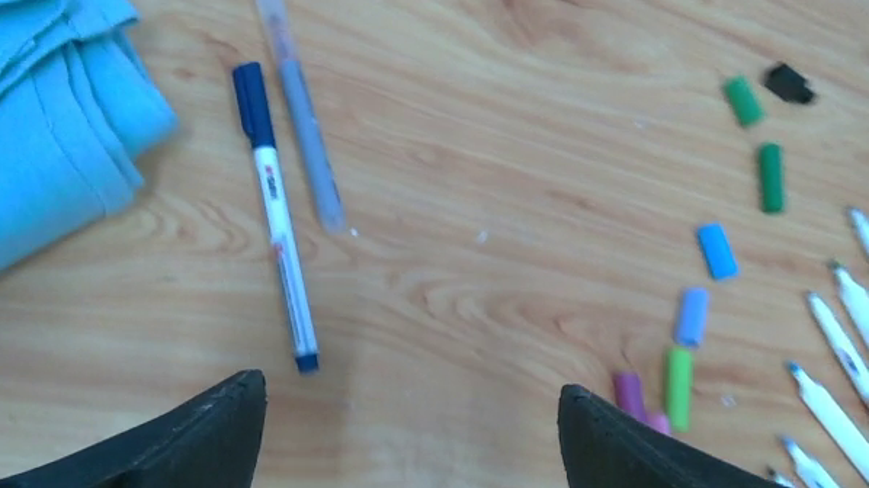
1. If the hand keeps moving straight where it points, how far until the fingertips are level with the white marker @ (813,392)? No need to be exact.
Close to 0.10 m.
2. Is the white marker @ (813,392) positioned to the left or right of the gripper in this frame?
For the white marker @ (813,392), it's right.
